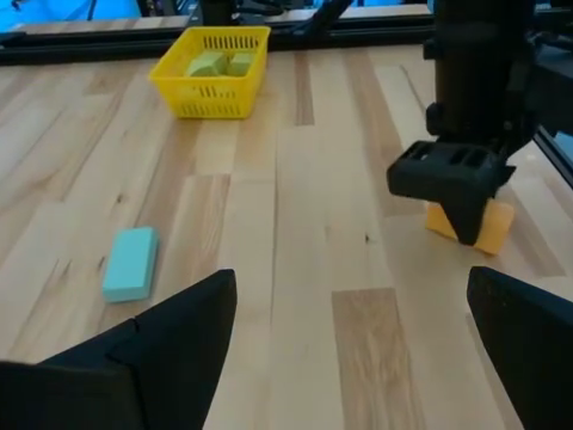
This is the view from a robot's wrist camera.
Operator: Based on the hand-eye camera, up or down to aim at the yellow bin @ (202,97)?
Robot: up
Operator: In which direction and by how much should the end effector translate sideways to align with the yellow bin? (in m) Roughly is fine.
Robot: left by 0.14
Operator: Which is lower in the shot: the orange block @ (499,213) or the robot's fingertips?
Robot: the robot's fingertips
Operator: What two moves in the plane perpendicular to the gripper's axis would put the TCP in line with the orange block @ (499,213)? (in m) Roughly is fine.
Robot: right by 0.13, then down by 0.04
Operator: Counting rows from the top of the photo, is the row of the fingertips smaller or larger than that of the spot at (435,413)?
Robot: smaller
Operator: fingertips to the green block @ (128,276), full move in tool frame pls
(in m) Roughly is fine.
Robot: left by 0.15, then down by 0.08, then forward by 0.15
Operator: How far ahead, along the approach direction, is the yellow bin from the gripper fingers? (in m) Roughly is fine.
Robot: 0.36
